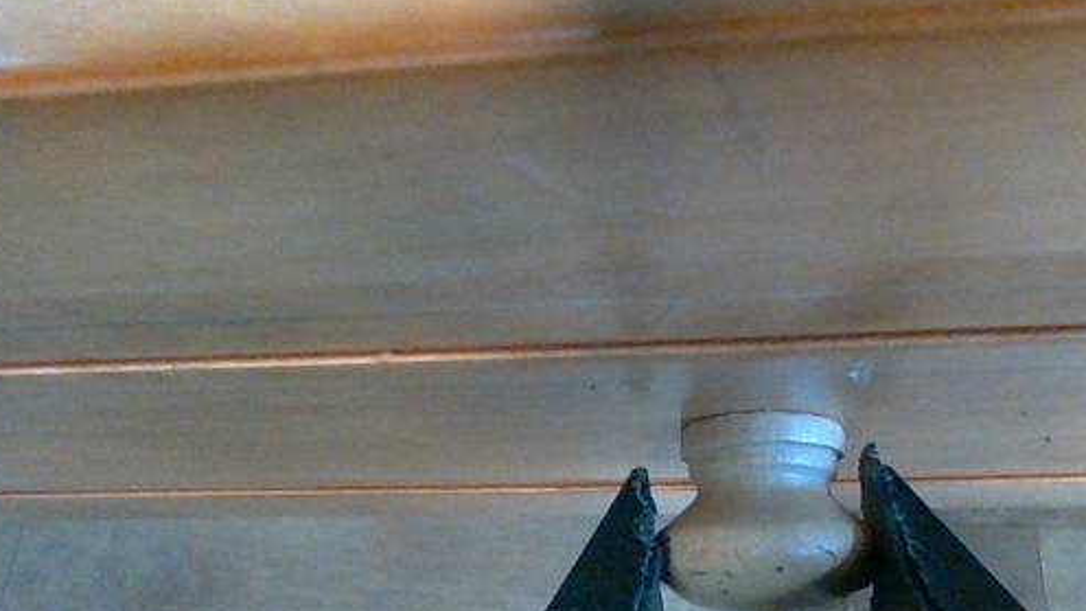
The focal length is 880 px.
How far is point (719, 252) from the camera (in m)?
0.060
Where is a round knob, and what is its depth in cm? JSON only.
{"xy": [763, 542], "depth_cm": 8.9}
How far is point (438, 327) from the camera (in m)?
0.072
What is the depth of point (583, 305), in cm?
6.8
